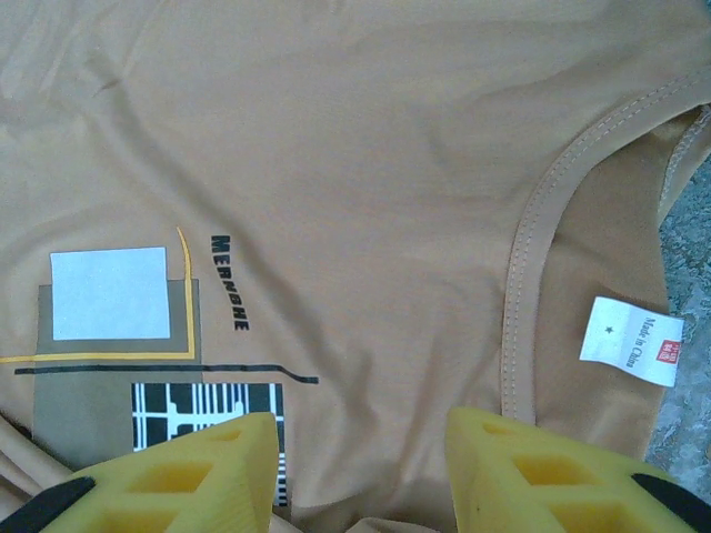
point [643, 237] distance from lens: 16.7 centimeters
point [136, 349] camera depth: 20.3 centimeters
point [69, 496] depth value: 6.1 centimeters
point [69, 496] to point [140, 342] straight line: 15.5 centimeters
